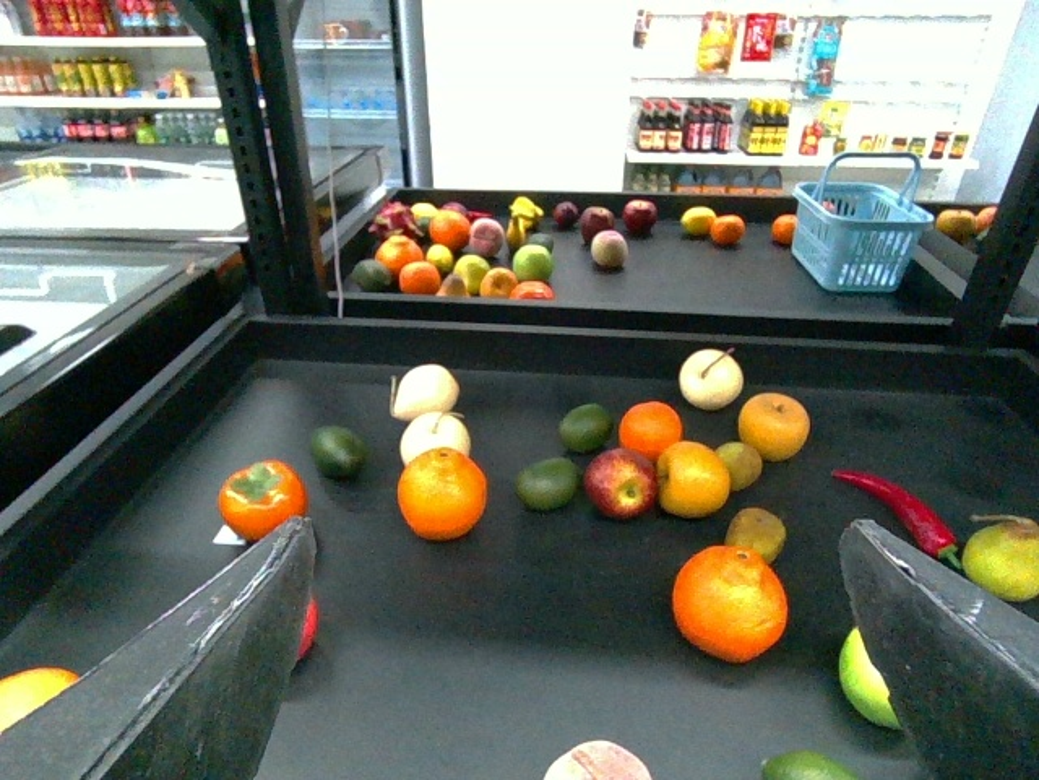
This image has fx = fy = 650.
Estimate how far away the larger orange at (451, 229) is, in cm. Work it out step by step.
Real size ~ 10.5 cm
Edge pixels: (430, 220), (467, 237)
Size in pixels = sqrt((467 - 430)**2 + (237 - 220)**2) = 41 px
Depth = focal length * real size / size in pixels = 650 * 10.5 / 41 = 166.5 cm
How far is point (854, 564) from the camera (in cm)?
9.9
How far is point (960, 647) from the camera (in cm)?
7.6
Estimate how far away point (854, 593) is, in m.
0.10
